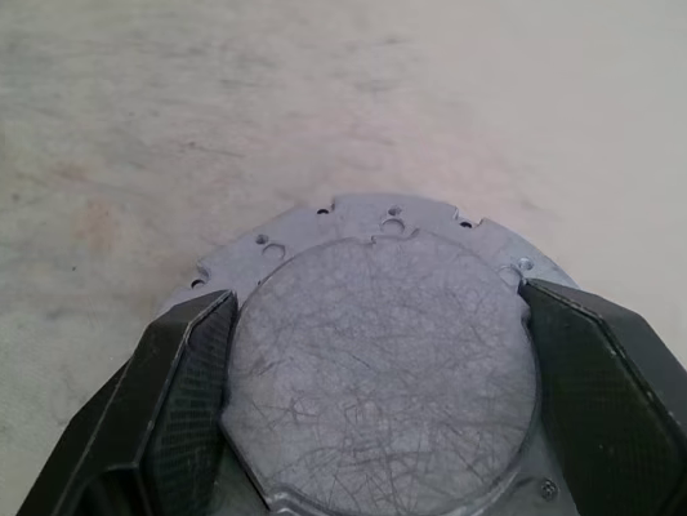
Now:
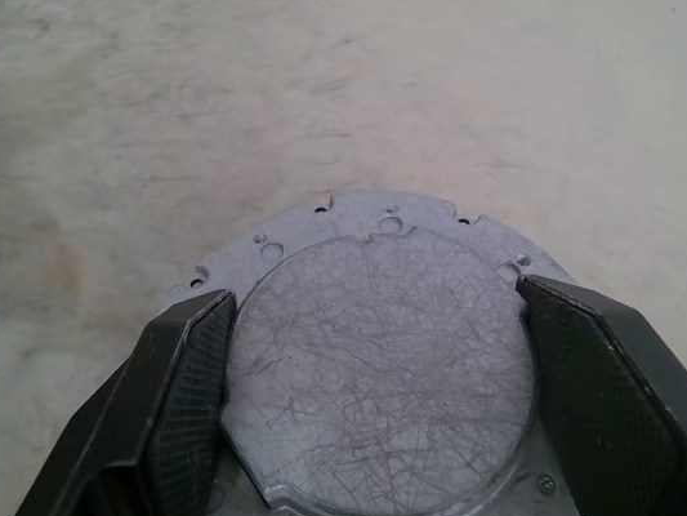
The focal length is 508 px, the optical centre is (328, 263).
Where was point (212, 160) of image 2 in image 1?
[252, 138]
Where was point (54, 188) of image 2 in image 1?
[83, 134]
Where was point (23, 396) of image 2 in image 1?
[48, 362]
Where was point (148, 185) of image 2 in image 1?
[186, 151]
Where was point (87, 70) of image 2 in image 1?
[121, 3]
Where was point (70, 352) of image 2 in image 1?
[99, 321]
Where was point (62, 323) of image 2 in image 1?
[91, 287]
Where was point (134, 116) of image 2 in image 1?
[173, 70]
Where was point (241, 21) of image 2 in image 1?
out of view
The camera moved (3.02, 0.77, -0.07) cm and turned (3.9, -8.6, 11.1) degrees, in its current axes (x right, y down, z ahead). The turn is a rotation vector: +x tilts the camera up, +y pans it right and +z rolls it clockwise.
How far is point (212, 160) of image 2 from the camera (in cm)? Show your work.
In image 1: (252, 138)
Lens distortion: small
With the camera's turn undone = (252, 138) rotated by (-3.9, 8.6, -11.1) degrees = (310, 185)
Parallax in x = 310 - 212 = 98 px
Pixels from centre = 310 - 328 = -18 px
Depth = (focal length × move right - pixels from centre × move ahead) / parallax = (508 × 3.02 - (-18) × (-0.07)) / 98 = (1534.16 - 1.26) / 98 = 1532.9 / 98 = 15.6 cm
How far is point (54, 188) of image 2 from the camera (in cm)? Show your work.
In image 1: (83, 134)
Lens distortion: small
With the camera's turn undone = (83, 134) rotated by (-3.9, 8.6, -11.1) degrees = (158, 215)
Parallax in x = 158 - 54 = 104 px
Pixels from centre = 158 - 328 = -170 px
Depth = (focal length × move right - pixels from centre × move ahead) / parallax = (508 × 3.02 - (-170) × (-0.07)) / 104 = (1534.16 - 11.9) / 104 = 1522.26 / 104 = 14.6 cm
